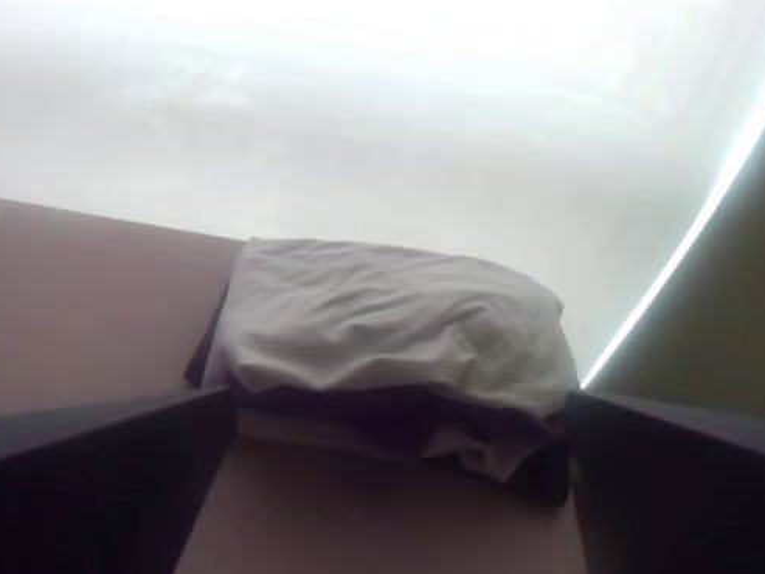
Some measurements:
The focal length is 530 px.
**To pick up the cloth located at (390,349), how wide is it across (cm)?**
17.7cm

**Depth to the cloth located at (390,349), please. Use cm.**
37.9cm

